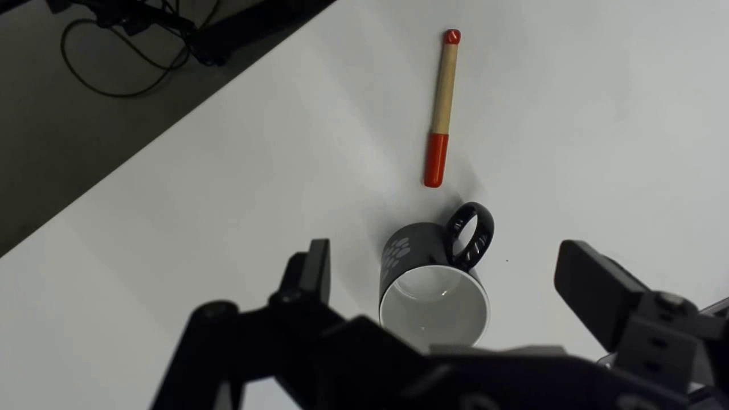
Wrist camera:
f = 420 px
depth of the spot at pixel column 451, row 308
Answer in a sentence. Looking through the camera, the spot at pixel column 451, row 308 is about 385 millimeters away.
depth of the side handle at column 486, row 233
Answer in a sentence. Looking through the camera, the side handle at column 486, row 233 is about 348 millimeters away.
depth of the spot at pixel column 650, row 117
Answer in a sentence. Looking through the camera, the spot at pixel column 650, row 117 is about 377 millimeters away.
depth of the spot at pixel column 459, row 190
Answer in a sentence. Looking through the camera, the spot at pixel column 459, row 190 is about 408 millimeters away.
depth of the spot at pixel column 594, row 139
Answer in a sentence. Looking through the camera, the spot at pixel column 594, row 139 is about 386 millimeters away.
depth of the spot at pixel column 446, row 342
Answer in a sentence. Looking through the camera, the spot at pixel column 446, row 342 is about 370 millimeters away.
